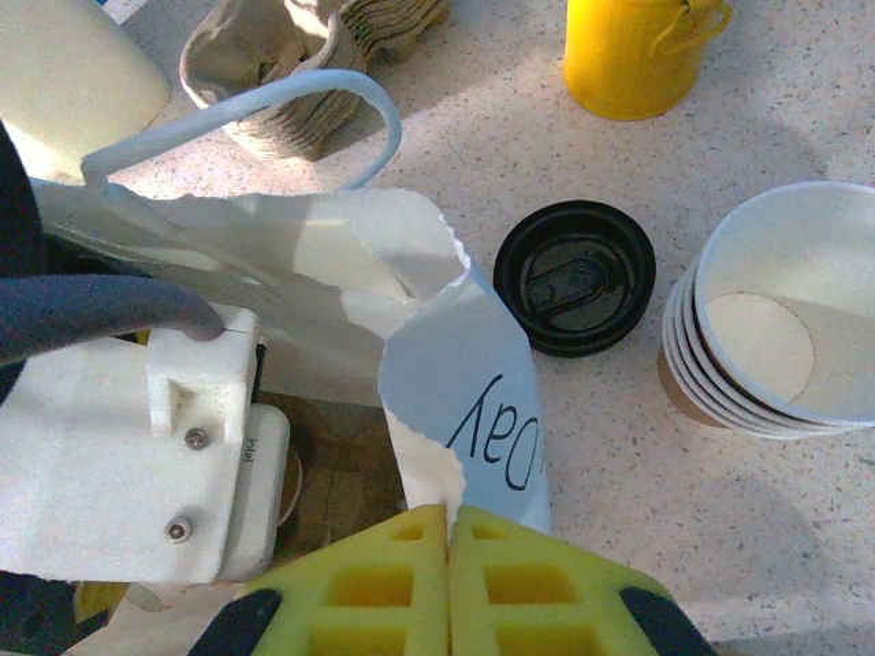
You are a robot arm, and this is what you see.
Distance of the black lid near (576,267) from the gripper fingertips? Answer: 252mm
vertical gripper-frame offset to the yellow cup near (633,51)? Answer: Up: 83mm
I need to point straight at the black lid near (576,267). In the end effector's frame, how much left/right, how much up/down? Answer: Right: 79mm and down: 34mm
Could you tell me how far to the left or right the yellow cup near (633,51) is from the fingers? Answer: Right: 110mm
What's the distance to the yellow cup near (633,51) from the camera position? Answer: 308mm
